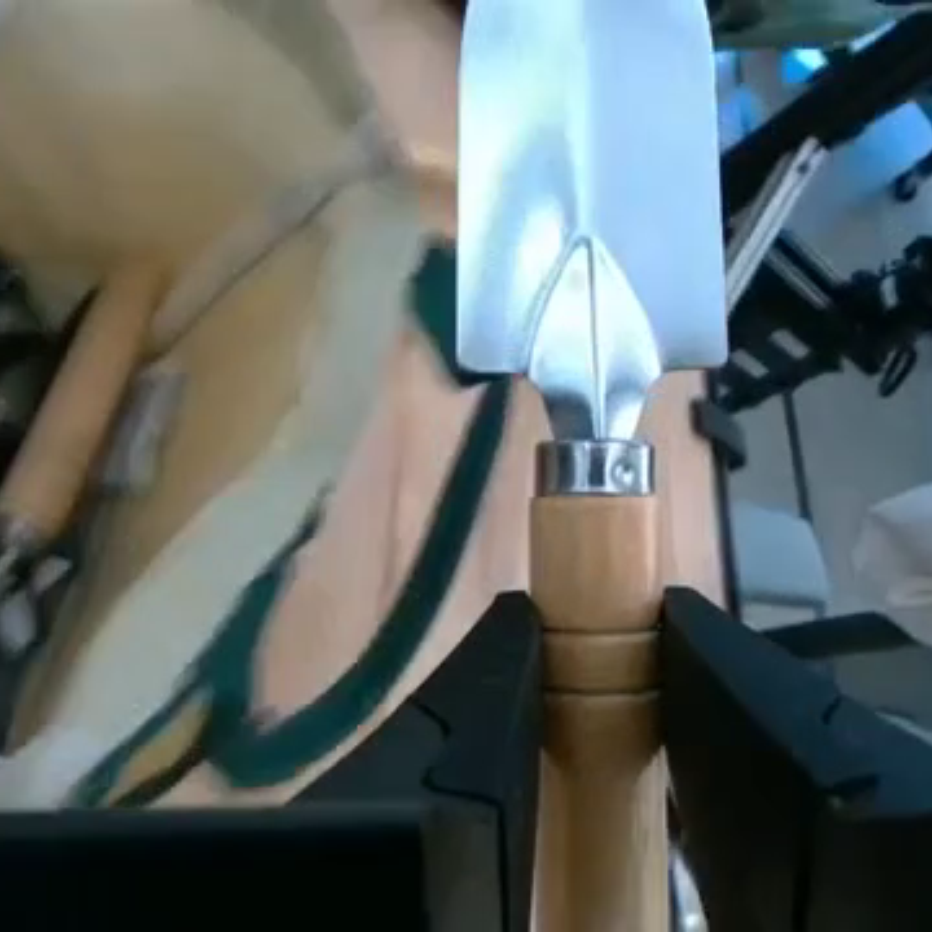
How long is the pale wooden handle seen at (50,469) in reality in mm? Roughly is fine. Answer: Approx. 75 mm
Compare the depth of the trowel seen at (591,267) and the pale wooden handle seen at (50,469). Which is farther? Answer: The pale wooden handle
